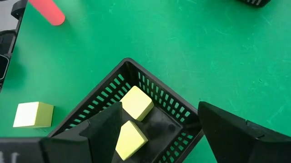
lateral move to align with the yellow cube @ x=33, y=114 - 6.3 in left.
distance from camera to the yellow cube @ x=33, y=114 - 7.5 in.
